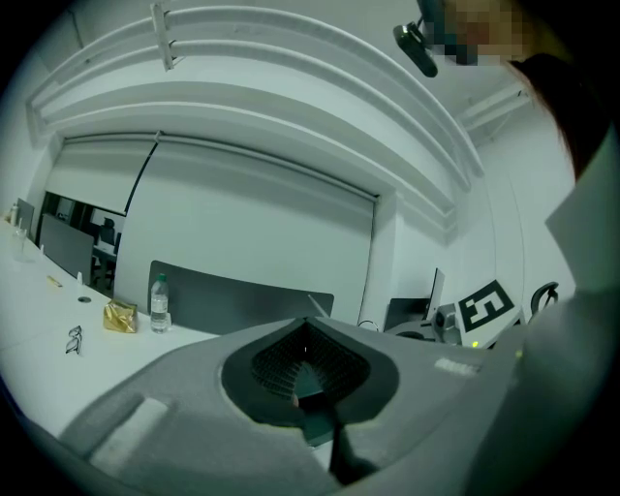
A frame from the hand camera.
Question: Which lies at a shorter distance from the camera: point x=403, y=182 or point x=191, y=330?
Answer: point x=191, y=330

Question: Need depth of point x=342, y=115 from the camera. (in cm) A rough figure will do. Write numbers in words.
Answer: seventy-six centimetres

Question: Which is closer: point x=190, y=232, point x=322, y=168?
Answer: point x=190, y=232

Question: Estimate the camera's range to point x=380, y=261. (in cm) A rough figure will do. Write numbers in words.
Answer: one hundred one centimetres

Question: camera to point x=329, y=240 distance pls
(in cm) A rough figure will do. Write numbers in words.
Answer: one hundred centimetres

Question: How far from point x=329, y=240 is point x=380, y=261 (cm)? A rough figure will do. Write numbers in words.
Answer: forty-one centimetres

Question: Point x=191, y=330 from point x=322, y=168, distance (cm)? A rough figure will do. Write numbers in words.
Answer: one hundred twenty centimetres

